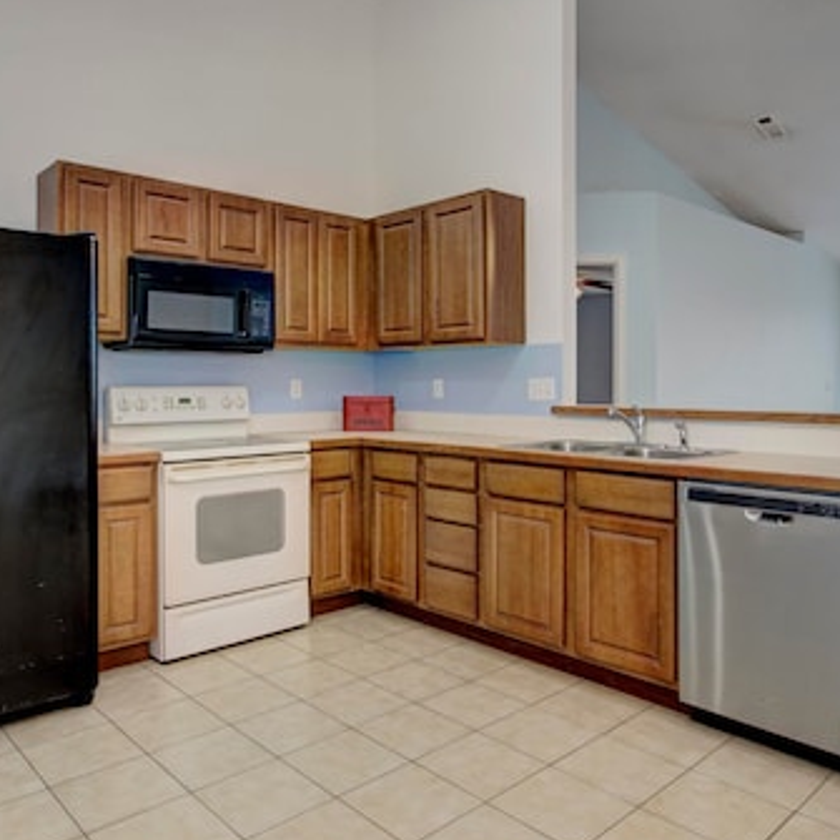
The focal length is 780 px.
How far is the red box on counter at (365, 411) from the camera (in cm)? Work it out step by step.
Edges: (342, 413), (394, 413)
True size ≈ 30.8 cm
Size in pixels = 394 − 342 = 52 px
Depth = focal length × true size / size in pixels = 780 × 30.8 / 52 = 462.0 cm
